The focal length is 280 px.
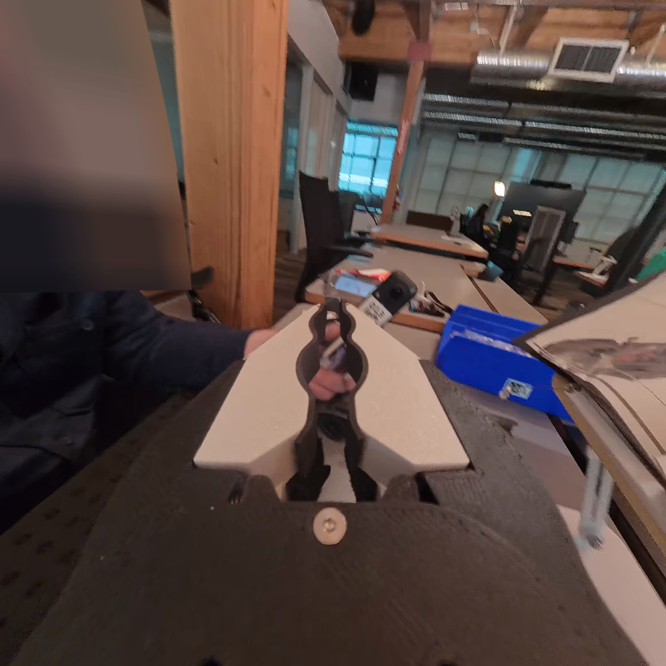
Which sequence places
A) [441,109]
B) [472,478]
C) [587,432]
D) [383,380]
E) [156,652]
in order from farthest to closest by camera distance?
[441,109], [587,432], [383,380], [472,478], [156,652]

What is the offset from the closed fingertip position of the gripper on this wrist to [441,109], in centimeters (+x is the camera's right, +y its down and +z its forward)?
(194.2, -398.5, 483.9)

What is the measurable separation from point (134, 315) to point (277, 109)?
1.975 feet

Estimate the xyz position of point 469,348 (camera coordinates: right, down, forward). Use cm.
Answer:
(25.6, 2.8, 52.2)

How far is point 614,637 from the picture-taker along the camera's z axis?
4.1 centimetres

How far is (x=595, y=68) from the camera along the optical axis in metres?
3.07

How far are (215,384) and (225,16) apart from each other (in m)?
0.79

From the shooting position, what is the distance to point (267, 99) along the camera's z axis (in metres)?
0.64

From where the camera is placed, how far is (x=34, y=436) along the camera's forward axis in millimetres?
296

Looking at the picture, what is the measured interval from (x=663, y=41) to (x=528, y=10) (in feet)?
4.79

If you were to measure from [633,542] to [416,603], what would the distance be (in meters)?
0.49

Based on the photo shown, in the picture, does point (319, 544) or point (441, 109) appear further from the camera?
point (441, 109)

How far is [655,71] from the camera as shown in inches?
118.45

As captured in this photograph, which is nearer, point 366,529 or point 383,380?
point 366,529

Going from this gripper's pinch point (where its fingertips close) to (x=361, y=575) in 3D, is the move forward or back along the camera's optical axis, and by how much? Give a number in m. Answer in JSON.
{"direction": "back", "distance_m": 0.109}

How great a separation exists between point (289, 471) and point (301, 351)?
4.0cm

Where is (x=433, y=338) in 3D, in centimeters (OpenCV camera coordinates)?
(26.4, 1.3, 73.8)

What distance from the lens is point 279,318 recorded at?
7.773 ft

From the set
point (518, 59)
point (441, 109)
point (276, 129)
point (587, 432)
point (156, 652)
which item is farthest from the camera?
point (441, 109)

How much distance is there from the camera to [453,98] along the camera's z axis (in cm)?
459.5

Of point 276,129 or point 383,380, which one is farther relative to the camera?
point 276,129

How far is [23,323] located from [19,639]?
25.3 cm

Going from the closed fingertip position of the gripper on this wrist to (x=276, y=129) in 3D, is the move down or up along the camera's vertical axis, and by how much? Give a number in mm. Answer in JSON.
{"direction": "up", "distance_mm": 491}

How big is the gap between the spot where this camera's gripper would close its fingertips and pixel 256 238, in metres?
0.66

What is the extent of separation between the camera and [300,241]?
16.103 feet

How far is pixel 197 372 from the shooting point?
41.1 cm

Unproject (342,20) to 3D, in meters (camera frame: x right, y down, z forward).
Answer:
(0.138, -4.368, 3.912)
